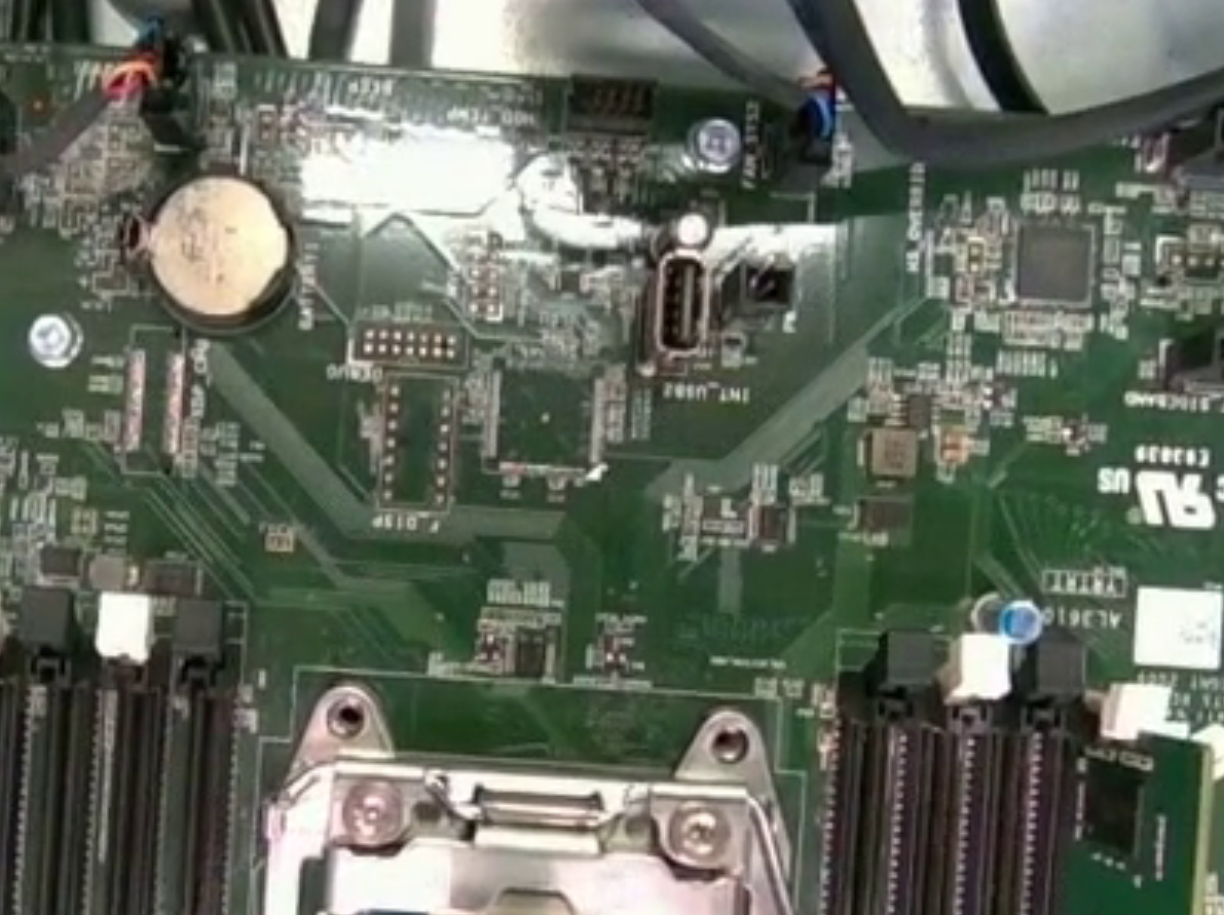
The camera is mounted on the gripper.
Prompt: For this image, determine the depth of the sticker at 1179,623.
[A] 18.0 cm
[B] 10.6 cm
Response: A

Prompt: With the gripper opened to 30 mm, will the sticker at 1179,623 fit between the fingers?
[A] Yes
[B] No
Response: A

